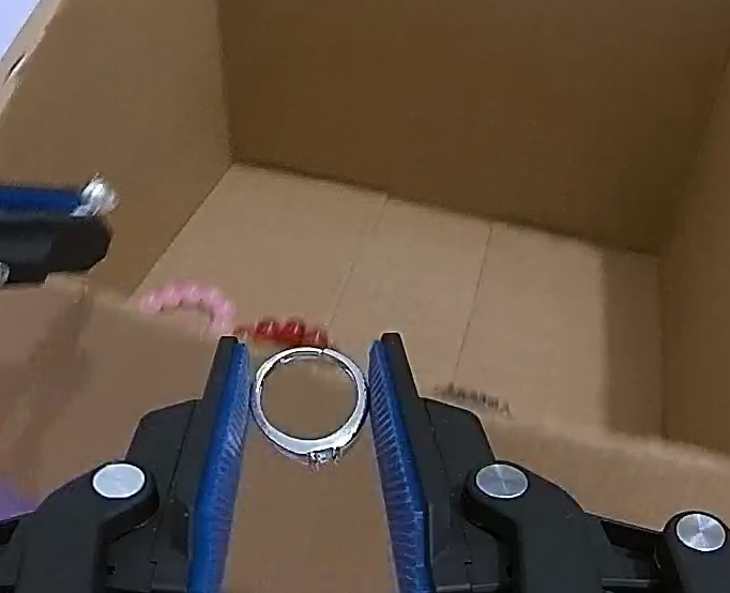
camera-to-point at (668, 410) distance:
28.2 cm
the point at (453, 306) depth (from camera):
33.8 cm
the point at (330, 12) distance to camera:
32.1 cm
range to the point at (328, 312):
33.3 cm
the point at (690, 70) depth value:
28.0 cm
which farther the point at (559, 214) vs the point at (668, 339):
the point at (559, 214)
